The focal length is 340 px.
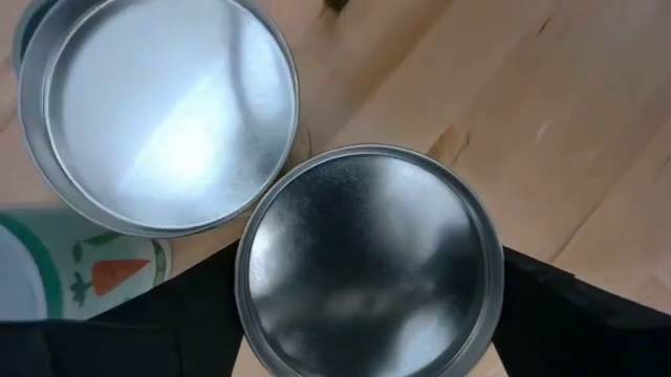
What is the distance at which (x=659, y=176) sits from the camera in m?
0.186

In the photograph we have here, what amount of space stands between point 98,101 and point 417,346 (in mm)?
102

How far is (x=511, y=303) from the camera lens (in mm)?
82

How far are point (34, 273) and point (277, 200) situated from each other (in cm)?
7.7

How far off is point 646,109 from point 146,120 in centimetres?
24.2

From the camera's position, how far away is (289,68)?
0.274 feet

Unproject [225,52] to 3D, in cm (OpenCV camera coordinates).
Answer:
(-2.7, -3.5, 8.5)

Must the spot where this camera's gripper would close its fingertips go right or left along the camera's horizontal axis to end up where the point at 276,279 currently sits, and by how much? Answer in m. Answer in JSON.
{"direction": "left", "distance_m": 0.025}

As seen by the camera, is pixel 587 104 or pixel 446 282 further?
pixel 587 104

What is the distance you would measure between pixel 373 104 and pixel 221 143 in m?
0.111

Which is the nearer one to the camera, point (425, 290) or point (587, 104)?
point (425, 290)

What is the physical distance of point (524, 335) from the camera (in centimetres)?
7.8

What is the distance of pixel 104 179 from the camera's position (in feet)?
0.283

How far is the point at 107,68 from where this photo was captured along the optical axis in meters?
0.086

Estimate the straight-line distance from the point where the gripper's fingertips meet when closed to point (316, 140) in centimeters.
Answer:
8.5

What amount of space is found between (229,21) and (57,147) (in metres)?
0.053

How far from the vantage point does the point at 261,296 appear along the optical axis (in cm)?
8.2

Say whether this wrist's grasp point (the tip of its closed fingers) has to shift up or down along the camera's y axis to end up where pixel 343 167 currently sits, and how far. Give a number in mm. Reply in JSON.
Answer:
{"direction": "up", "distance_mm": 24}

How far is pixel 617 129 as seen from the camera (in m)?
0.185

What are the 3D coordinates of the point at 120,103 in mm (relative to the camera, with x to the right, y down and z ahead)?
(-55, -23, 87)

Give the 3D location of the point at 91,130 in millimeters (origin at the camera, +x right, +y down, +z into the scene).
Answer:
(-62, -15, 86)

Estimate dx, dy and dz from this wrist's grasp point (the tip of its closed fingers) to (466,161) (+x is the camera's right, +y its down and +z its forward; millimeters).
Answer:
(60, -34, 72)

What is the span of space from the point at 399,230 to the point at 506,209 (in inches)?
4.87

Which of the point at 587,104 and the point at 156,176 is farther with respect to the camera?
the point at 587,104

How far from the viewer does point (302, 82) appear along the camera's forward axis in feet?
0.585
